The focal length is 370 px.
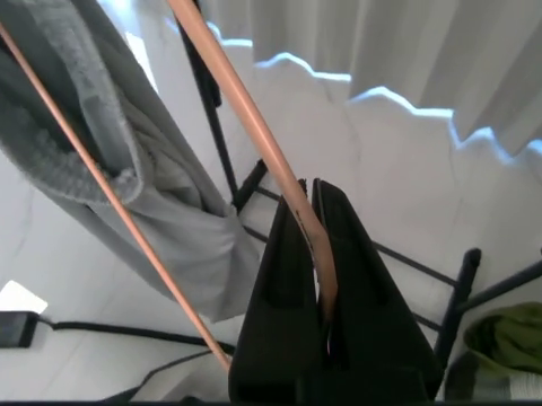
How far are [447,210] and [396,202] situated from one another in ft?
0.539

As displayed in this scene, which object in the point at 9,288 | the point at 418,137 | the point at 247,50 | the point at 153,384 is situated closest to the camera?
the point at 153,384

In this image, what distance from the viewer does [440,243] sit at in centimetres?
113.1

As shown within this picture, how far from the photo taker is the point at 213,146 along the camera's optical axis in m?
1.334

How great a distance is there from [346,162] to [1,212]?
1.184 meters

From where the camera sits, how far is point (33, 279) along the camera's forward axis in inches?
44.75

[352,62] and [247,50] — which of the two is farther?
[247,50]

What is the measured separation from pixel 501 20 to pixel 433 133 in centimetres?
42.8

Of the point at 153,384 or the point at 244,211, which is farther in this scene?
the point at 244,211

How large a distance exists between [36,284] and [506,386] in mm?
1241

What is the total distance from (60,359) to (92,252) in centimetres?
31.8

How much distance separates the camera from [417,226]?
116.0 cm

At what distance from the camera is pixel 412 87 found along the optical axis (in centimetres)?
129.7

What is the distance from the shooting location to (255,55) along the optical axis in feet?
4.865

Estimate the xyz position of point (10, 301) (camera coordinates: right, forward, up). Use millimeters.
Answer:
(-778, 1103, -296)

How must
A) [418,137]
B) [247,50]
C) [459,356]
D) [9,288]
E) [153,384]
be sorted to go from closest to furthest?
[153,384] → [459,356] → [9,288] → [418,137] → [247,50]

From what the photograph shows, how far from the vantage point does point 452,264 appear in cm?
109.8

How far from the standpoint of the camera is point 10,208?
1.253 metres

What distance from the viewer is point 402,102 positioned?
1368 mm

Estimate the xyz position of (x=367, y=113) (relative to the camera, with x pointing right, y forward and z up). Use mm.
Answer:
(362, 1369, 337)

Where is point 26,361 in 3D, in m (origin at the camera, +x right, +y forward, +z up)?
(-0.681, 1.026, -0.443)

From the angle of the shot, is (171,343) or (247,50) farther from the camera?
(247,50)

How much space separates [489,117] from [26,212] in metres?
1.580
